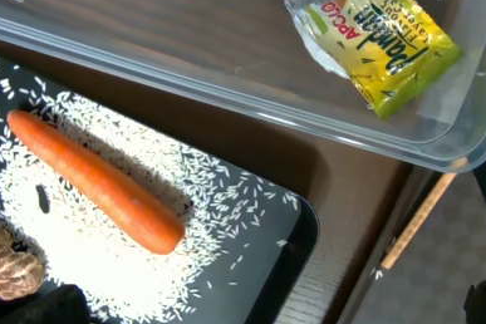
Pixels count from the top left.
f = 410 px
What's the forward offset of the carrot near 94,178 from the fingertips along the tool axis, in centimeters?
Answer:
About 16.1 centimeters along the axis.
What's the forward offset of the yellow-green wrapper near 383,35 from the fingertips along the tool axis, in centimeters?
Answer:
About 16.9 centimeters along the axis.
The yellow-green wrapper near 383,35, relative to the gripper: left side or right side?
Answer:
Right, no doubt.
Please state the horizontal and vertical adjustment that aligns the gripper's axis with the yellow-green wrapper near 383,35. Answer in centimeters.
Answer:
You'd move 6.0 centimeters right and 3.4 centimeters up.
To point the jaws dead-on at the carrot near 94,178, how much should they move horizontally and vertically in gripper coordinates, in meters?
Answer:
The gripper should go 0.119 meters left and 0.055 meters down.
